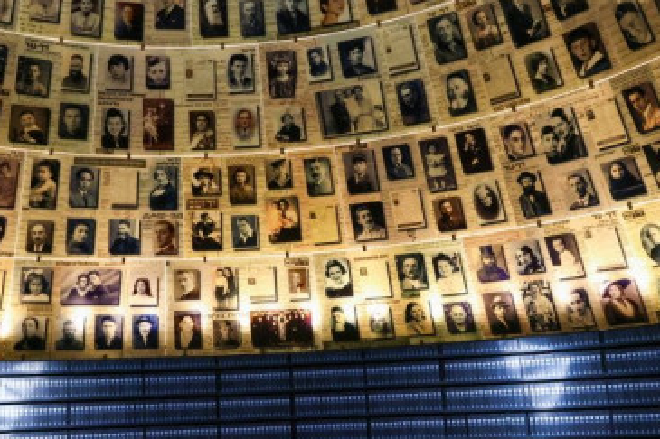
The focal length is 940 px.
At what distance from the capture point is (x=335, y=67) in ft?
38.5

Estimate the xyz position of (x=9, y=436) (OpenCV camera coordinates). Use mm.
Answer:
(-3781, 2567, 10752)

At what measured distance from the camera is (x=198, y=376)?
11656 millimetres

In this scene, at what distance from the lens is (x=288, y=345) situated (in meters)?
11.9

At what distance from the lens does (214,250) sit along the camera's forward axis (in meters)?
11.9

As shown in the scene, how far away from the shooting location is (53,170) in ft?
37.3

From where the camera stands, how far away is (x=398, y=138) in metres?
11.5

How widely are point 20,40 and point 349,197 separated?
4458 millimetres

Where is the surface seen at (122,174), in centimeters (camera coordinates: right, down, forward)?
(-264, -57, 1170)

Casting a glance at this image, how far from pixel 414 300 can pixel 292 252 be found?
167 cm

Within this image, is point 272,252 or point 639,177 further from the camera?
point 272,252

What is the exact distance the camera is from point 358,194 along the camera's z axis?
463 inches

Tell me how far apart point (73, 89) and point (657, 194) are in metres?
6.84

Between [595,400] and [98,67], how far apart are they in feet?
23.1

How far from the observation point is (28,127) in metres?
11.2

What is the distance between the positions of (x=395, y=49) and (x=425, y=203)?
6.23 ft

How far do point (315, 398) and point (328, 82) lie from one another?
3960 millimetres

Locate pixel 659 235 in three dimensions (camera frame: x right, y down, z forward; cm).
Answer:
(340, 17, 1005)

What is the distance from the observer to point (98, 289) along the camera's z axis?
38.2 ft
